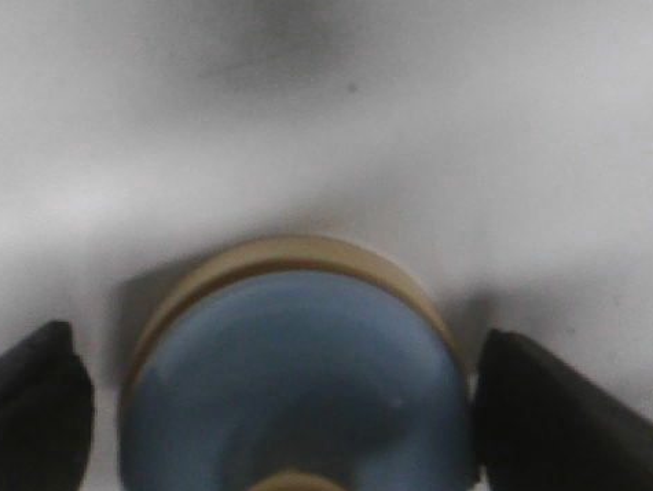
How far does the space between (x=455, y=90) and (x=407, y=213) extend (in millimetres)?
24

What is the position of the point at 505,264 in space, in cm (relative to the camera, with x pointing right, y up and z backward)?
(3.4, -0.4, -13.0)

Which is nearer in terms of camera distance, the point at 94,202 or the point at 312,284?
the point at 312,284

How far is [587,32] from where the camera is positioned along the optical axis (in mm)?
122

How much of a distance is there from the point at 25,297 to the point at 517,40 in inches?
4.01

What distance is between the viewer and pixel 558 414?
91 millimetres

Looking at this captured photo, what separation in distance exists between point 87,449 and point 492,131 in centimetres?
8.9

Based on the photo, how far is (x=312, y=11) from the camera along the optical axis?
118 millimetres

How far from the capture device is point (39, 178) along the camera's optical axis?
0.121 m

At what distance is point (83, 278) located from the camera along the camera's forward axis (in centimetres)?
12.5

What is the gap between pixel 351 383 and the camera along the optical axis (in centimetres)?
9.5

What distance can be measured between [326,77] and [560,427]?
0.224ft

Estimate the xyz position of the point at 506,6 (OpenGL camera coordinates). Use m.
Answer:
(0.032, 0.042, -0.120)

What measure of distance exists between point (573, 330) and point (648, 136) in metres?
0.039

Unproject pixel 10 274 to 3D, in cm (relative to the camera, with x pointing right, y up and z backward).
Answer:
(-5.9, -0.5, -12.4)

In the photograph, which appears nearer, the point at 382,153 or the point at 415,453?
the point at 415,453

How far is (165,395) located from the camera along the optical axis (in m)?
0.096

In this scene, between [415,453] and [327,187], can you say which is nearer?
[415,453]

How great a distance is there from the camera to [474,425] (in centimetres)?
11.3

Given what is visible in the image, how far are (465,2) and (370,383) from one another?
69mm

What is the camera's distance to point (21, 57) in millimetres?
116
